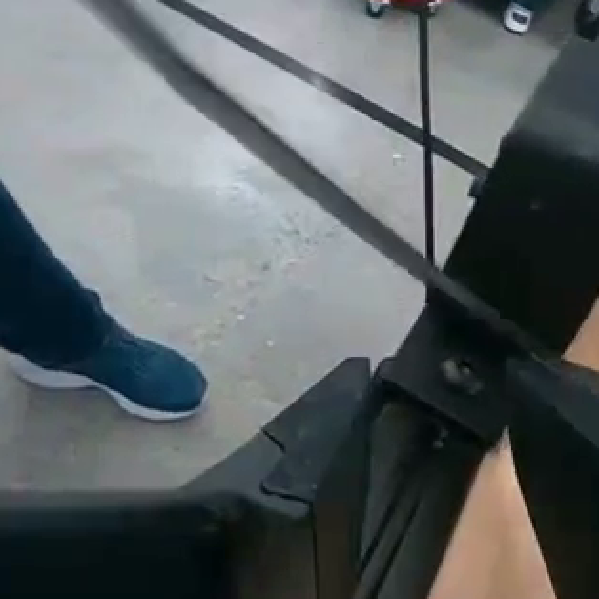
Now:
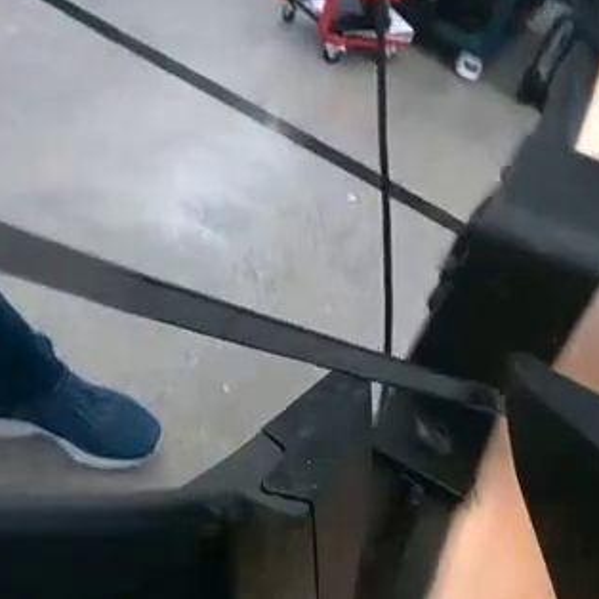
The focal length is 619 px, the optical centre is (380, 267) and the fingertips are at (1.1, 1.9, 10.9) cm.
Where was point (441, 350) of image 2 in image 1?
[472, 270]
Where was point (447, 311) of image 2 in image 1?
[476, 226]
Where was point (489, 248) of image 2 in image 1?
[520, 155]
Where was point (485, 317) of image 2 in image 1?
[518, 237]
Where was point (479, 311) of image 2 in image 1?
[512, 228]
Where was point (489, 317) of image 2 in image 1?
[522, 237]
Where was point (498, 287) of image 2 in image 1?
[531, 198]
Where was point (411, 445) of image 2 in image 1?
[434, 382]
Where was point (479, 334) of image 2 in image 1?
[512, 257]
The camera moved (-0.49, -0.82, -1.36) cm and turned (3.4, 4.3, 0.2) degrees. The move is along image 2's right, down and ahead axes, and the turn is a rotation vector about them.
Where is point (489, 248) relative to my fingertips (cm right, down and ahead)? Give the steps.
Match in image 1: (520, 155)
Lens distortion: small
Without the rotation = (520, 155) rotated by (-3.4, -4.3, -0.2) degrees = (471, 193)
Disparity in y = 193 − 248 = -55 px
Pixels from centre = 193 − 267 = -74 px
Depth = (focal length × move down − pixels from centre × move ahead) / disparity = (619 × (-0.82) − (-74) × (-1.36)) / (-55) = (-507.58 − 100.64) / (-55) = -608.22 / (-55) = 11.1 cm
Right of the camera = (x − centre x) × depth / focal length = (489 − 380) × 11.1 / 619 = 2.0 cm
Down from the camera = (y − centre y) × depth / focal length = (248 − 267) × 11.1 / 619 = -0.3 cm
Offset = (right, down, depth) − fingertips = (2.0, -0.3, 11.1) − (1.1, 1.9, 10.9) = (0.9, -2.2, 0.2) cm
Between the fingers? no
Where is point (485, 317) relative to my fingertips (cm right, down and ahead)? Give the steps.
Match in image 1: (518, 237)
Lens distortion: small
Without the rotation = (518, 237) rotated by (-3.4, -4.3, -0.2) degrees = (470, 274)
Disparity in y = 274 − 317 = -43 px
Pixels from centre = 274 − 267 = 7 px
Depth = (focal length × move down − pixels from centre × move ahead) / disparity = (619 × (-0.82) − 7 × (-1.36)) / (-43) = (-507.58 − (-9.52)) / (-43) = -498.06 / (-43) = 11.6 cm
Right of the camera = (x − centre x) × depth / focal length = (485 − 380) × 11.6 / 619 = 2.0 cm
Down from the camera = (y − centre y) × depth / focal length = (317 − 267) × 11.6 / 619 = 0.9 cm
Offset = (right, down, depth) − fingertips = (2.0, 0.9, 11.6) − (1.1, 1.9, 10.9) = (0.9, -1.0, 0.7) cm
Between the fingers? maybe
